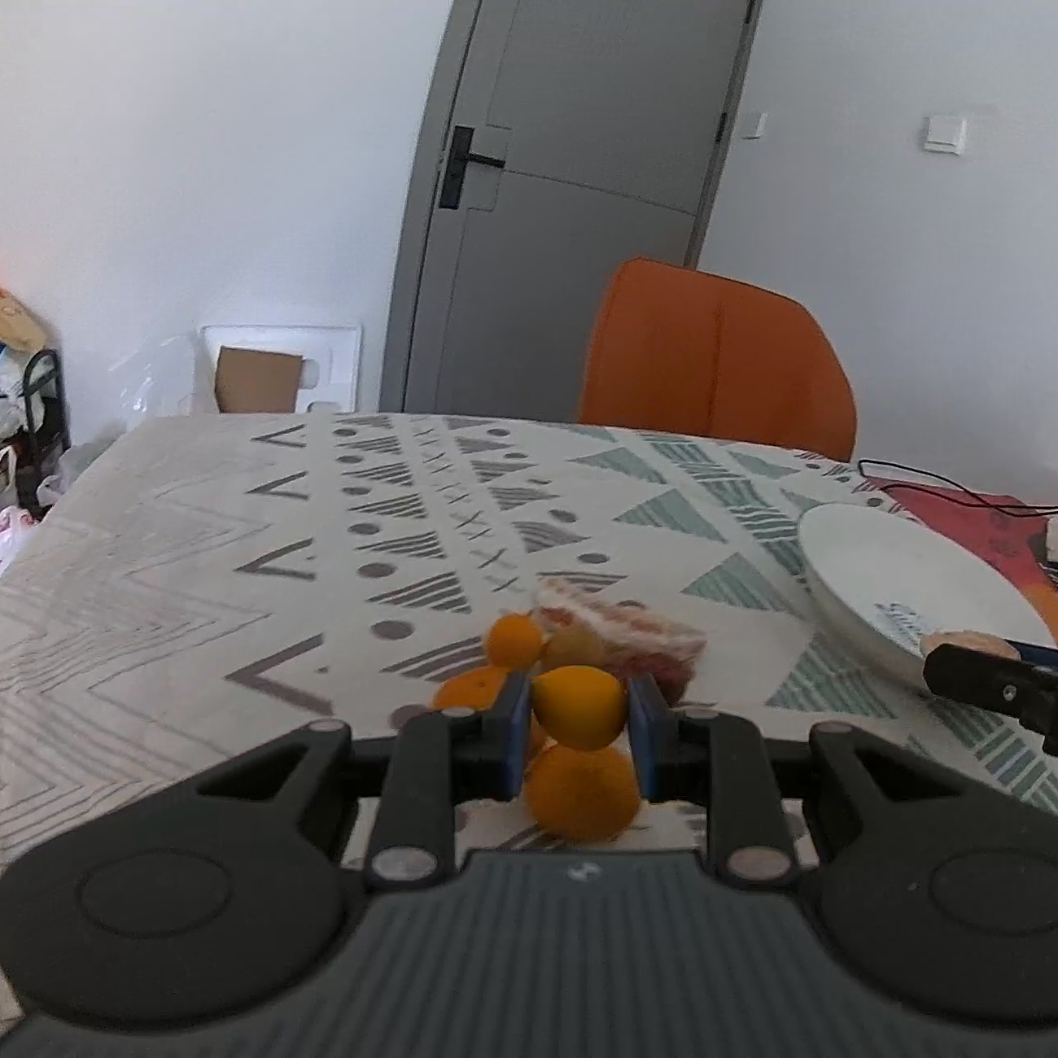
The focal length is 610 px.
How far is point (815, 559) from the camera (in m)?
0.364
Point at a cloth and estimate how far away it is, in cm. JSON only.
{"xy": [233, 578], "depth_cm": 26.2}
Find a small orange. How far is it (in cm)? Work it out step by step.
Position in the image: (514, 640)
Edges: (485, 638), (543, 643)
Size in the image = √((543 − 485)² + (643 − 638)²) = 58 px
Physical size ≈ 2.5 cm
Depth = focal length × physical size / size in the image = 610 × 2.5 / 58 = 26.3 cm
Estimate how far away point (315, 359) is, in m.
1.472
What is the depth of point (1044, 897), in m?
0.043
